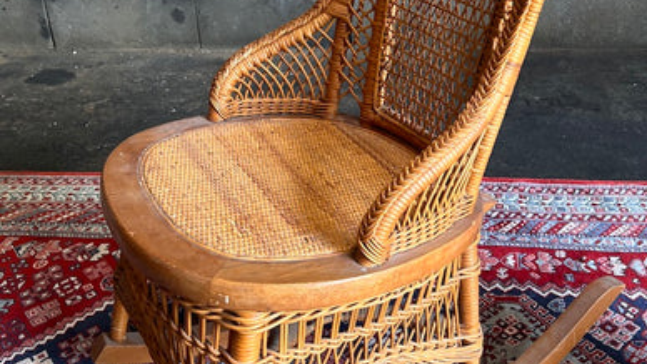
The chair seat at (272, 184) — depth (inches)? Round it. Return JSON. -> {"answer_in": 45}
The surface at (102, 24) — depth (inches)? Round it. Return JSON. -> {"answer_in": 104}
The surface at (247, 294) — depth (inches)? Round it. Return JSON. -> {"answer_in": 37}
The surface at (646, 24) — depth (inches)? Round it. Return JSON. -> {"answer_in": 101}
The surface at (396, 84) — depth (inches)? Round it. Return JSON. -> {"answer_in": 52}
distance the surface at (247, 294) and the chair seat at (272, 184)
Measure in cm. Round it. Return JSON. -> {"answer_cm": 23}
